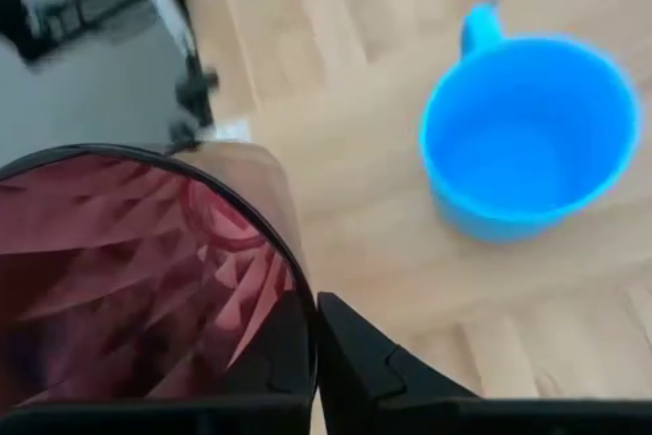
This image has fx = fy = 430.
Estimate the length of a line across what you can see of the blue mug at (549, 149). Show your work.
True size ≈ 8.3 cm
Edge pixels: (431, 97), (616, 179)
Apparent size = sqrt((616 - 431)^2 + (179 - 97)^2) = 202 px
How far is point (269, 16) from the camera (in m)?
0.523
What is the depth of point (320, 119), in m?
0.315
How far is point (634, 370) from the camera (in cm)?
34.9
